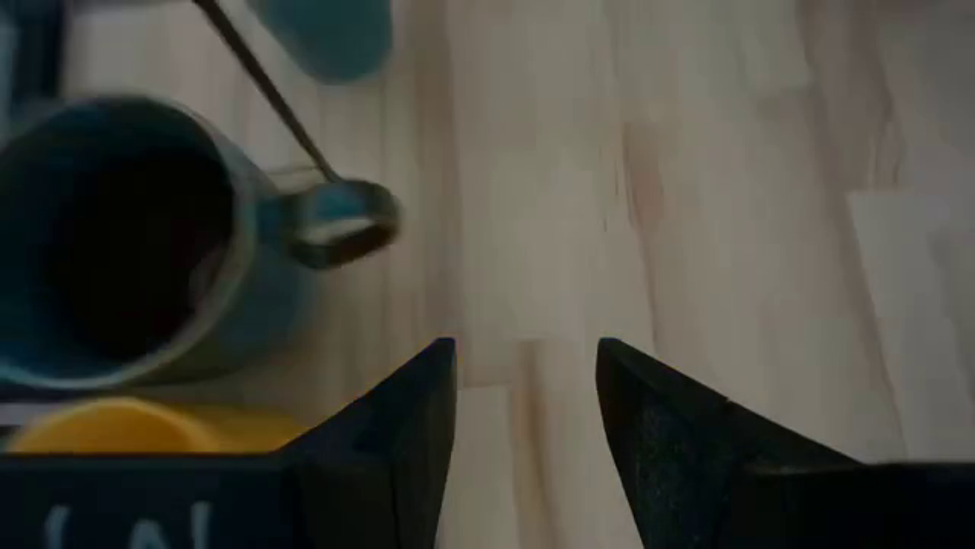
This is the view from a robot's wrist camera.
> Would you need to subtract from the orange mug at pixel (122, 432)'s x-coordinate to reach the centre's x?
no
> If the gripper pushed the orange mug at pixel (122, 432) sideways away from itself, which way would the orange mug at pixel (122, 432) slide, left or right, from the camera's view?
left
